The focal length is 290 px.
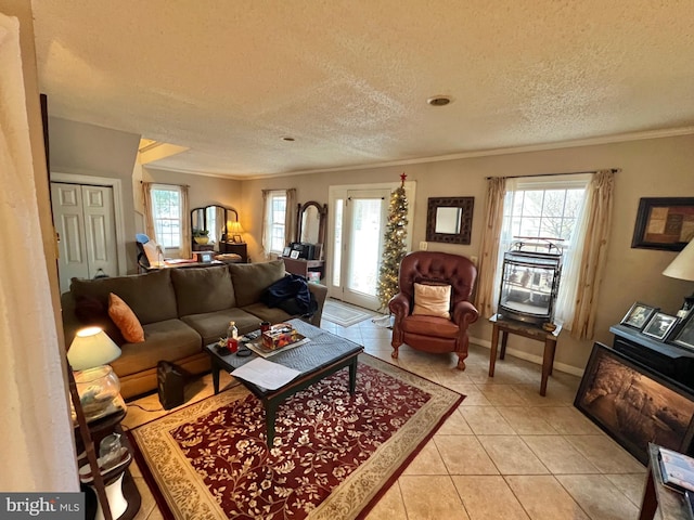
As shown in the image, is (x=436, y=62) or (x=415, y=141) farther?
(x=415, y=141)

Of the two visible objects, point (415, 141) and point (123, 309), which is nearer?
point (123, 309)

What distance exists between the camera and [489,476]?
172cm

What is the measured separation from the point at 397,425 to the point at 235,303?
82.7 inches

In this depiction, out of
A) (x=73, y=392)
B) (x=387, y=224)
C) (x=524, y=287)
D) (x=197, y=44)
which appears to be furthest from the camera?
(x=387, y=224)

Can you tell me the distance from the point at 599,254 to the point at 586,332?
2.50 ft

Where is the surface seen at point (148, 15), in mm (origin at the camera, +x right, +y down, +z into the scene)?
(-825, -1013, 1207)

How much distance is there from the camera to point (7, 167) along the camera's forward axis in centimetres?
55

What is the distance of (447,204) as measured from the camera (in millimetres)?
3637

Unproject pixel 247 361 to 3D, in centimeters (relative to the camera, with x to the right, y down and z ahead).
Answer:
(-71, 72, 207)

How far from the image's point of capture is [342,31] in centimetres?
127

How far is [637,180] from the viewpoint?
99.6 inches

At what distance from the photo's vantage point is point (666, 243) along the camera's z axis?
2.42 metres

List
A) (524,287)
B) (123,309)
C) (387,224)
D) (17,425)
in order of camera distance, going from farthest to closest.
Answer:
1. (387,224)
2. (524,287)
3. (123,309)
4. (17,425)

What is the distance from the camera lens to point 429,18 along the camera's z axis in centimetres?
116

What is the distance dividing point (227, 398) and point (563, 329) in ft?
10.7

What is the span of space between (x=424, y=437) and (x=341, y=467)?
63cm

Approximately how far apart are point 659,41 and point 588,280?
2.09 meters

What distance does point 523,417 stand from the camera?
87.8 inches

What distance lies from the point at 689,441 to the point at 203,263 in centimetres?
550

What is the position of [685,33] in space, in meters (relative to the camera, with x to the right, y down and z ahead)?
(1.39, -0.93, 1.19)

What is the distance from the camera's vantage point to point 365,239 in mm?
4582
